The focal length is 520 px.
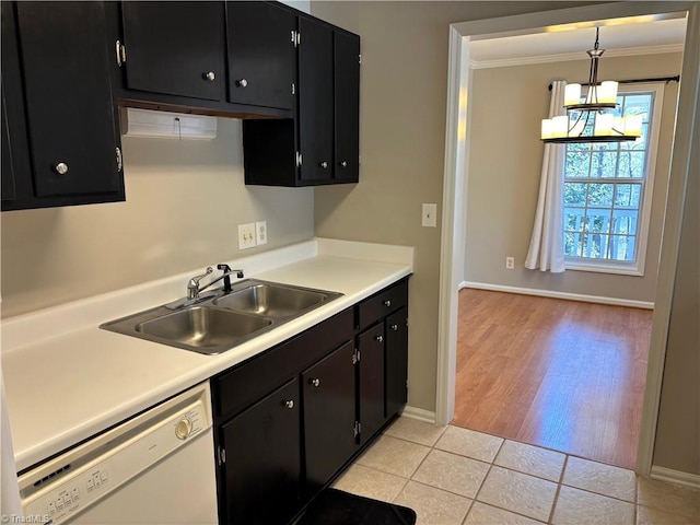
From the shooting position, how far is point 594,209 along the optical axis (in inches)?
211

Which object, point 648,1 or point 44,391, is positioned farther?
point 648,1

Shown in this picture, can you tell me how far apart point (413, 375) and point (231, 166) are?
1.53m

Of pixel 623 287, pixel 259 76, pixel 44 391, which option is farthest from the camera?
pixel 623 287

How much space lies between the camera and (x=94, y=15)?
141 cm

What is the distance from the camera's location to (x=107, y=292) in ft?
6.35

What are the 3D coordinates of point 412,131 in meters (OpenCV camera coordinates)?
(0.33, -0.68, 2.73)

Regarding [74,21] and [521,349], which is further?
[521,349]

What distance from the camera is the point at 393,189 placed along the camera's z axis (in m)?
2.84

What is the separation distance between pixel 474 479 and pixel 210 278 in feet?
5.07

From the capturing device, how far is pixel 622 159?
514 centimetres

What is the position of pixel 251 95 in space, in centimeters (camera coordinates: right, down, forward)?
(-39, -65, 204)

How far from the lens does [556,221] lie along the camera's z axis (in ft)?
17.5

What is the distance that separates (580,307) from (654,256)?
0.84m

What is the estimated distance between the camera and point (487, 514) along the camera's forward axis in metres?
2.22

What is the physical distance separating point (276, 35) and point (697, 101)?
1717 mm

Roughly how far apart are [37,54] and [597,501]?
8.66ft

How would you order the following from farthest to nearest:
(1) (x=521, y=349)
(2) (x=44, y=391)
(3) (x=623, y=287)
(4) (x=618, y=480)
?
(3) (x=623, y=287), (1) (x=521, y=349), (4) (x=618, y=480), (2) (x=44, y=391)

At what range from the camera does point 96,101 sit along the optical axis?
144 cm

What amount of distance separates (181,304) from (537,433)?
6.67 ft

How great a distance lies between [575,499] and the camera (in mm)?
2324

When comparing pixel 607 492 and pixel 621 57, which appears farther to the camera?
pixel 621 57

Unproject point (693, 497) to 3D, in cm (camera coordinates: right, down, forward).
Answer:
(153, 105, 233)
